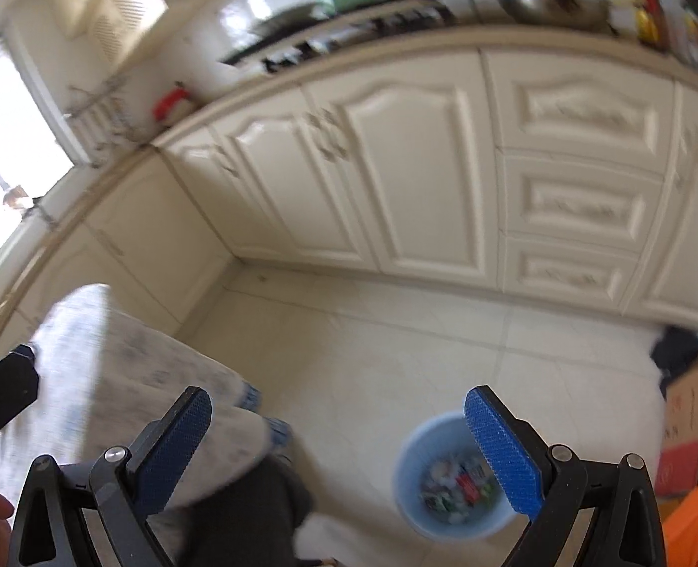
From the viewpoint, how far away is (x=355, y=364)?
0.939 metres

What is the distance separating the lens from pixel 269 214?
1078mm

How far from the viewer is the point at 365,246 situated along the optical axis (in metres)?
0.997

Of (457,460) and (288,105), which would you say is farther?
(288,105)

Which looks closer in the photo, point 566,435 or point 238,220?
point 566,435

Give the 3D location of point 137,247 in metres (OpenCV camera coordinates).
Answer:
(-0.842, -0.158, 1.018)

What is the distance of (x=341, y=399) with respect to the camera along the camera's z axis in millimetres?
869

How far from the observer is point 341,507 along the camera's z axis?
0.644 meters

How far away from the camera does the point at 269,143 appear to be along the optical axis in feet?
2.636

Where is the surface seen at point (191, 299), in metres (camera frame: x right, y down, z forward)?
(-0.722, 0.069, 1.283)

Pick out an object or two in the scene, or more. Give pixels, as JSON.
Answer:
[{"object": "cardboard box", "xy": [686, 421]}]

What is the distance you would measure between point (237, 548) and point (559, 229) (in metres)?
0.844

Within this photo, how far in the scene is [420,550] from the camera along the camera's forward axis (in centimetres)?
50.8

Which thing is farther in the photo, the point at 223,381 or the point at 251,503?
the point at 223,381

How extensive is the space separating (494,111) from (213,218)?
46.94 inches

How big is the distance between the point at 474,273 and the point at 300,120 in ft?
2.113

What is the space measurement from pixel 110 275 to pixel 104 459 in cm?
122.5

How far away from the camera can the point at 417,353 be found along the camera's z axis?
2.939 ft
